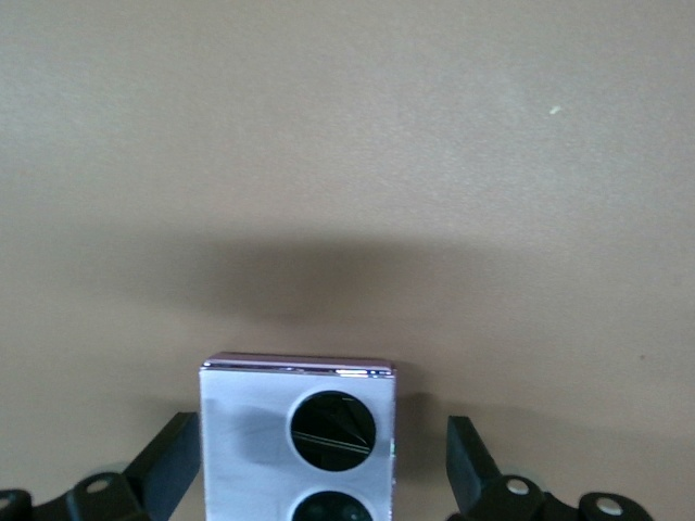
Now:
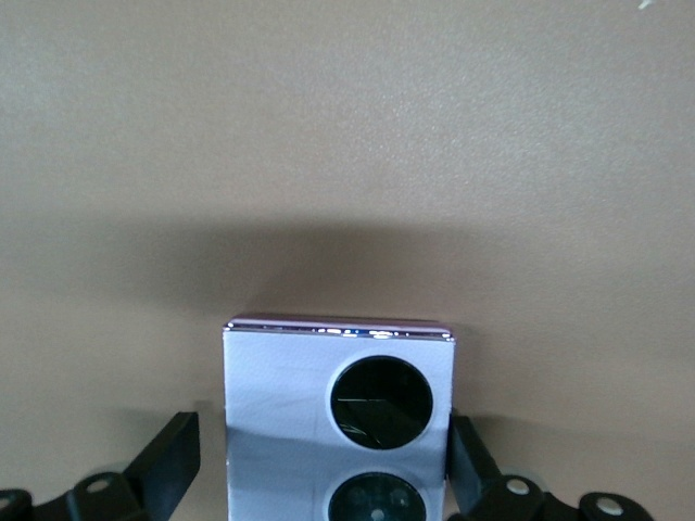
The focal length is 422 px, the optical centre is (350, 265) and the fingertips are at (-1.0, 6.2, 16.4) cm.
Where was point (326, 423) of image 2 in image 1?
[287, 449]
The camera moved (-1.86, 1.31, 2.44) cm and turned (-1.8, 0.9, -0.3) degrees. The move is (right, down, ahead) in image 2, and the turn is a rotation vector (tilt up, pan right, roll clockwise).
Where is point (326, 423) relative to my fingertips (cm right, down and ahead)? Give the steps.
Match in image 1: (287, 449)
Lens distortion: small
Without the rotation = (287, 449) rotated by (1.8, -0.9, 0.3) degrees = (280, 434)
Disparity in x = 280 - 326 = -46 px
Pixels from centre = 280 - 350 = -70 px
Depth = (focal length * move right - pixels from centre * move ahead) / disparity = (422 * (-1.86) - (-70) * 2.44) / (-46) = (-784.92 - (-170.8)) / (-46) = -614.12 / (-46) = 13.4 cm
Right of the camera = (x - centre x) * depth / focal length = (326 - 350) * 13.4 / 422 = -0.8 cm
Down from the camera = (y - centre y) * depth / focal length = (423 - 265) * 13.4 / 422 = 5.0 cm
From the fingertips = (right, down, depth) - fingertips = (-0.8, 5.0, 13.4) - (-1.0, 6.2, 16.4) = (0.2, -1.2, -3.0) cm
Is that point where the fingertips would close? maybe
